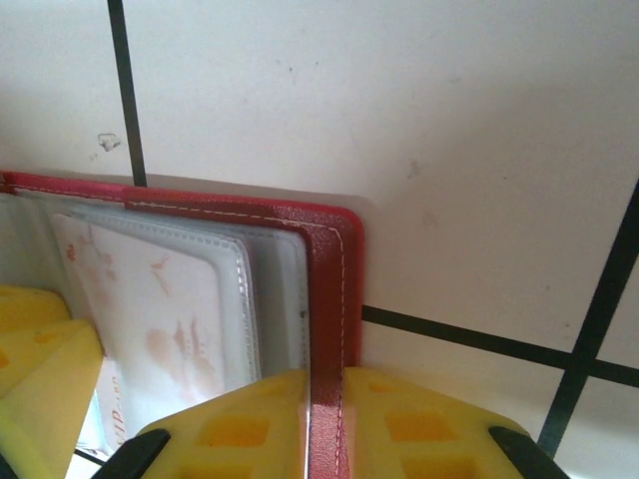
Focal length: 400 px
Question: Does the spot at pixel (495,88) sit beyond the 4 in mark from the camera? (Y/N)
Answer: N

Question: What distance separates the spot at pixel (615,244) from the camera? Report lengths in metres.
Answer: 0.064

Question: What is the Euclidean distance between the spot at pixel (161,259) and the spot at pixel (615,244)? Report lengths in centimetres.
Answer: 8.8

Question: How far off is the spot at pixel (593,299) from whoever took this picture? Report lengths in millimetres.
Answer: 68

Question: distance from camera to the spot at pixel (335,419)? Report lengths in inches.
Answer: 3.7

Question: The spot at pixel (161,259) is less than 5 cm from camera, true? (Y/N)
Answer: N

